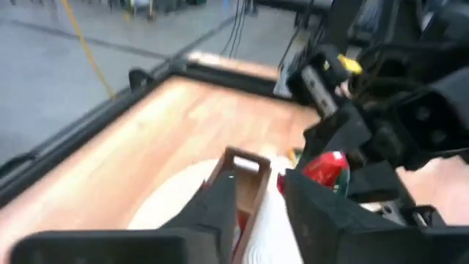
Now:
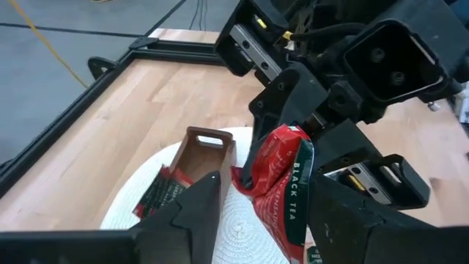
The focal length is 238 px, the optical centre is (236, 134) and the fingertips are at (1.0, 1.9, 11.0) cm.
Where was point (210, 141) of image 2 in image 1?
[246, 165]
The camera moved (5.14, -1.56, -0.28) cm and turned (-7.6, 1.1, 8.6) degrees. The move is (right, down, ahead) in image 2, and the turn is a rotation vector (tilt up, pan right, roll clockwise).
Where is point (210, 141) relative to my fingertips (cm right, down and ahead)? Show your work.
In image 1: (246, 165)
Lens distortion: small
Without the rotation = (246, 165) rotated by (7.6, -1.1, -8.6) degrees = (244, 132)
Shift in x = 244 - 210 = 34 px
Pixels from centre = 244 - 236 = 8 px
Depth = (focal length · move right - pixels from centre · move ahead) / shift = (238 · 5.14 - 8 · (-0.28)) / 34 = (1223.32 - (-2.24)) / 34 = 1225.56 / 34 = 36.0 cm
Right of the camera = (x - centre x) · depth / focal length = (210 - 236) · 36.0 / 238 = -3.9 cm
Down from the camera = (y - centre y) · depth / focal length = (141 - 134) · 36.0 / 238 = 1.1 cm
From the fingertips = (right, down, depth) - fingertips = (-3.9, 1.1, 36.0) - (1.0, 1.9, 11.0) = (-4.9, -0.8, 25.0) cm
Between the fingers? no
